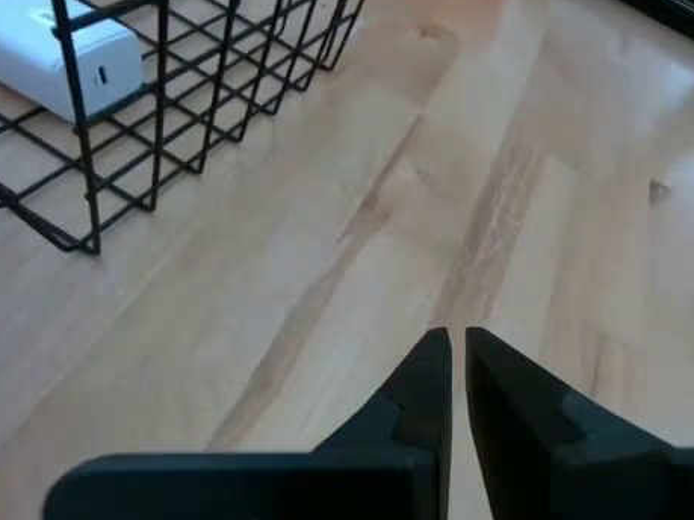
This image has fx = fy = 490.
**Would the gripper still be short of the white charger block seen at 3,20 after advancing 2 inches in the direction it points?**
yes

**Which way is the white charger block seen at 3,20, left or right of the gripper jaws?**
Left!

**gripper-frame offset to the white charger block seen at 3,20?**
Left by 6.1 inches, up by 3.0 inches and forward by 3.7 inches

